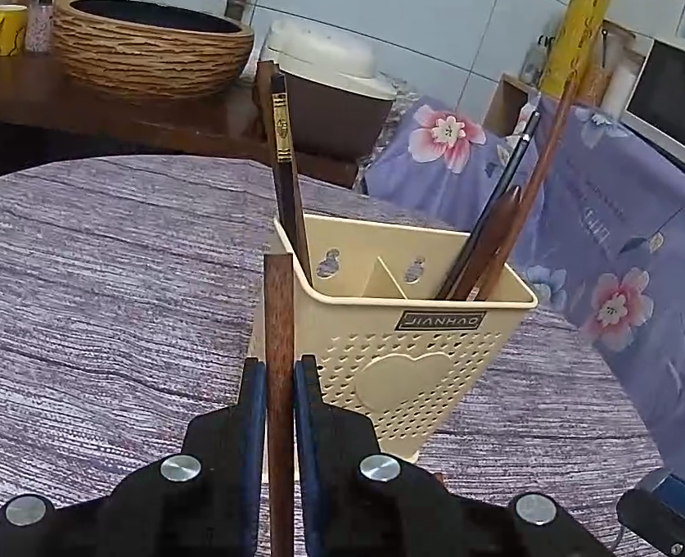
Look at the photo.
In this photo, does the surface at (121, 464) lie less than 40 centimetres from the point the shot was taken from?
Yes
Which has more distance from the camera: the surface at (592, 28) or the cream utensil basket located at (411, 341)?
surface at (592, 28)
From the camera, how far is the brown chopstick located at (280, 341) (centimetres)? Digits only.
11.5
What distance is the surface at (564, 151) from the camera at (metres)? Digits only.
1.017
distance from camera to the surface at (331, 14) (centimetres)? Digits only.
108.6
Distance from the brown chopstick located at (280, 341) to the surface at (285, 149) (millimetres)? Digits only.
134
